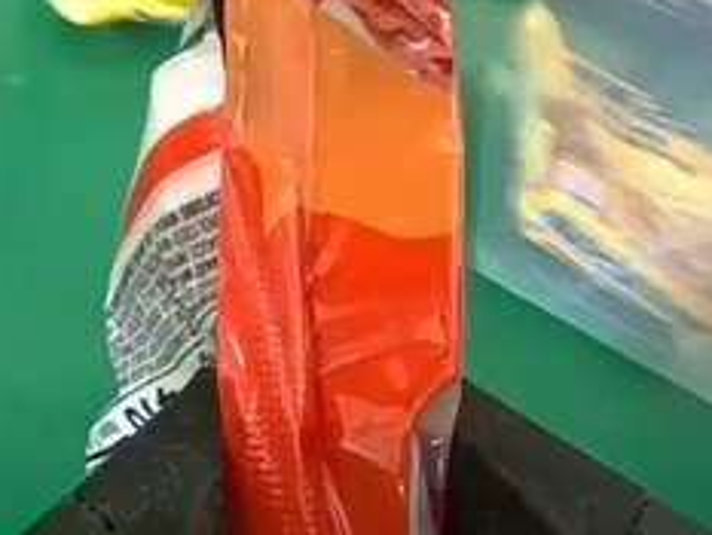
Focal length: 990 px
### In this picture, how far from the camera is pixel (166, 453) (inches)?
about 3.2 in

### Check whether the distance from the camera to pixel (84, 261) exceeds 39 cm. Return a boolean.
false

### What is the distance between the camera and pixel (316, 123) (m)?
about 0.095 m

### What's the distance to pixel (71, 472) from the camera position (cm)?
about 26.3 cm

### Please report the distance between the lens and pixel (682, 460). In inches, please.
about 16.9 in

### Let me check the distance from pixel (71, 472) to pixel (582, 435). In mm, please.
about 212 mm

